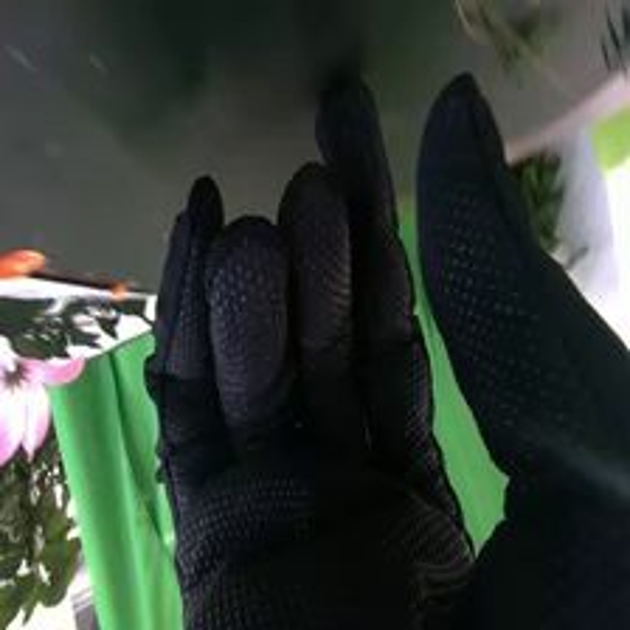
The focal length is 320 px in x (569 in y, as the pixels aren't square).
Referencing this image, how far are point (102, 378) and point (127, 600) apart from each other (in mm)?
543

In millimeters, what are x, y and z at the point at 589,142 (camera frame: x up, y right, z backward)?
(926, 2608, -3030)

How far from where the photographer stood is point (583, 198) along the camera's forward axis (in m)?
3.136

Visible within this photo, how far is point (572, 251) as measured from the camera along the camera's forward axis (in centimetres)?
328.6

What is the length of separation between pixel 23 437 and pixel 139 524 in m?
1.305

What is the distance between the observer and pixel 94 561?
4.402ft

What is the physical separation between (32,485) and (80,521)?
1971mm

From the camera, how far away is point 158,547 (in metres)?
1.349

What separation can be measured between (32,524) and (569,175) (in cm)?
532.0

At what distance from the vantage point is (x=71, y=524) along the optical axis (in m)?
2.814

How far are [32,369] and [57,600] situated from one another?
342.4 cm

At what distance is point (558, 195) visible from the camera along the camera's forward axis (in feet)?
10.928

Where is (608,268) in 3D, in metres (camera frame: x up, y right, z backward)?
(0.242, 2.814, -3.048)

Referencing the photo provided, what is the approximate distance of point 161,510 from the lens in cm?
135.6

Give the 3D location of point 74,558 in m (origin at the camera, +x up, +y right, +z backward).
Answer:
(-1.226, -2.163, -2.796)

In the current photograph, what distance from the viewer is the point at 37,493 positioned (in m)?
2.698

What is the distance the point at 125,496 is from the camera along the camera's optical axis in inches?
53.17
